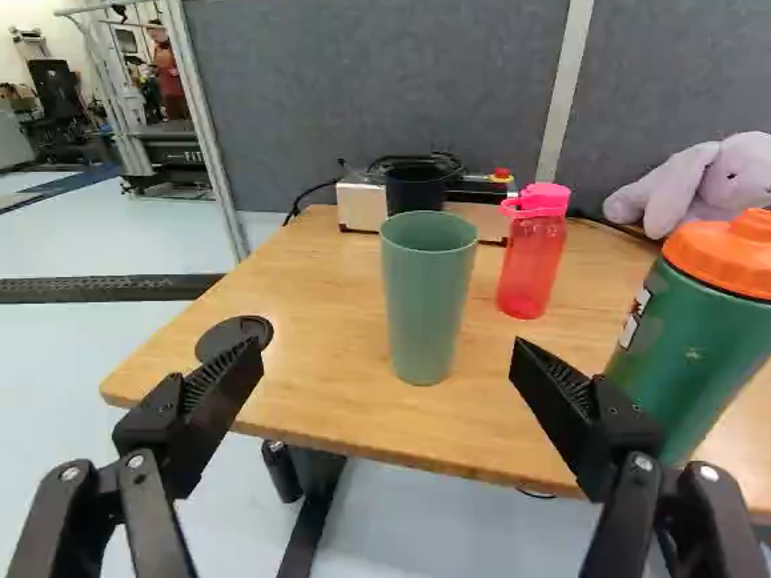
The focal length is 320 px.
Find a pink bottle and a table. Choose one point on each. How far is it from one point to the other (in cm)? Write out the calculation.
Pink bottle: pixel (534, 260), depth ≈ 38.6 cm
Table: pixel (316, 373), depth ≈ 35.8 cm
Difference across the image ≈ 29.0 cm
Depth difference = 38.6 - 35.8 = 2.8 cm
Straight-line distance = √(difference across the image² + depth difference²) = √(29.0² + 2.8²) = 29.1 cm
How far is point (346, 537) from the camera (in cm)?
76.6
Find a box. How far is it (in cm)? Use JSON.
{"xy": [361, 205], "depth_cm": 64.5}
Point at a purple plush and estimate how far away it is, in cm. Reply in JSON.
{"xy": [735, 185], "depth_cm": 45.6}
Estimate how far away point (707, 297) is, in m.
0.167
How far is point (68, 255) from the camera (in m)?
2.110
